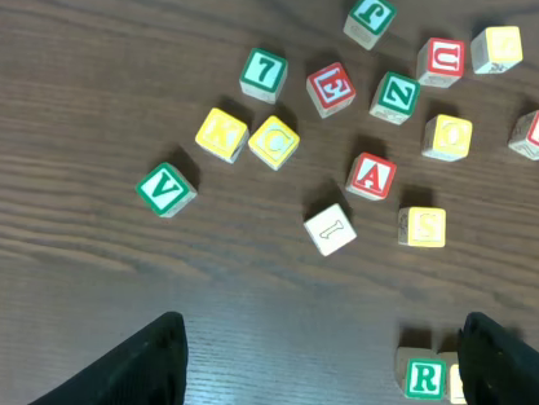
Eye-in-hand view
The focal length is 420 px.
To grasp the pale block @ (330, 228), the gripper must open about 3 cm.
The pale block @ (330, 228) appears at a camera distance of 32 cm.
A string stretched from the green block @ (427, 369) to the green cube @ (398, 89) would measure 22 cm.
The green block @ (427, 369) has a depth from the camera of 32 cm.
